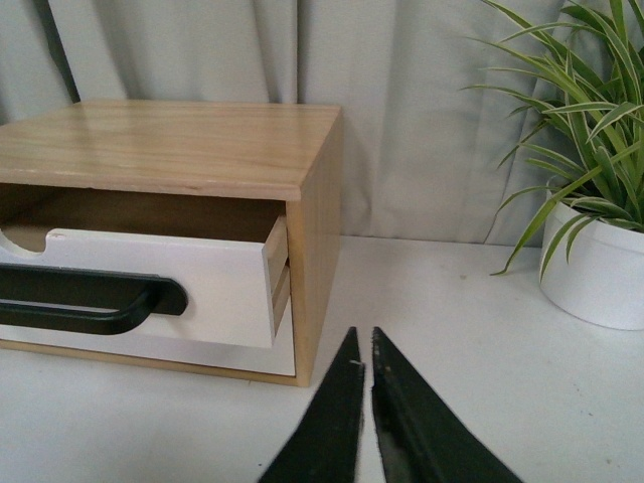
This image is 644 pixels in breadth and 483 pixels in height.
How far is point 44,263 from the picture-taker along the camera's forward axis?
10.33 inches

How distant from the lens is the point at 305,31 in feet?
1.597

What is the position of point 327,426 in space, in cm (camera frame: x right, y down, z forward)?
(0.1, 3.0, 6.6)

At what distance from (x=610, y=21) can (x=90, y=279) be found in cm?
53.9

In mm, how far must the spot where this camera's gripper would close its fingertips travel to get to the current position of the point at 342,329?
369

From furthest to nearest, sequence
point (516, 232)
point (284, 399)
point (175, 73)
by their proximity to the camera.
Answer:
point (516, 232) > point (175, 73) > point (284, 399)

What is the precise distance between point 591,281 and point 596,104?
22.0cm

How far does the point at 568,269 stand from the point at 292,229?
0.352 m

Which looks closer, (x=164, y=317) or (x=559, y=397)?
(x=164, y=317)

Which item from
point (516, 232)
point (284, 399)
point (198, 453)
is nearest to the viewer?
point (198, 453)

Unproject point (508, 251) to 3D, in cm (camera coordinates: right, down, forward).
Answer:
(28.1, 0.7, 60.3)

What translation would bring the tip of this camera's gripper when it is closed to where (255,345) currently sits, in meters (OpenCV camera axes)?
(-0.054, 0.045, 0.173)

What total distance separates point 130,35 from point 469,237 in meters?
0.558

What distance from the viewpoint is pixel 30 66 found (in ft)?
1.828

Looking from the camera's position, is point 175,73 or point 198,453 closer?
point 198,453

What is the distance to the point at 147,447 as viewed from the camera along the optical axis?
1.105 ft

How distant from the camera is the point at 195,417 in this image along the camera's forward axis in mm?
360

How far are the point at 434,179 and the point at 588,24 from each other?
239mm

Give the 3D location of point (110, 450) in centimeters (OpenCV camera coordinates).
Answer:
(-17.9, 17.2, 33.5)

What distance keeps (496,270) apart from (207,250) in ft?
1.481

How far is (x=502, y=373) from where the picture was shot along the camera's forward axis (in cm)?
41.0

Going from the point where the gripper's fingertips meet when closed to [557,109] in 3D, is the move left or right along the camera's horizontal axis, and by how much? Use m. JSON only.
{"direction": "right", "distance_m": 0.189}

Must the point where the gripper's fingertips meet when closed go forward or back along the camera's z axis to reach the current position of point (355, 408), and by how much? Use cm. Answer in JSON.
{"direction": "back", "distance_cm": 3.0}

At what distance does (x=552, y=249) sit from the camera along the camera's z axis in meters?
0.453

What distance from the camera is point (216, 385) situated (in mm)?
390

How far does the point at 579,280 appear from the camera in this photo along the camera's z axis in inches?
17.95
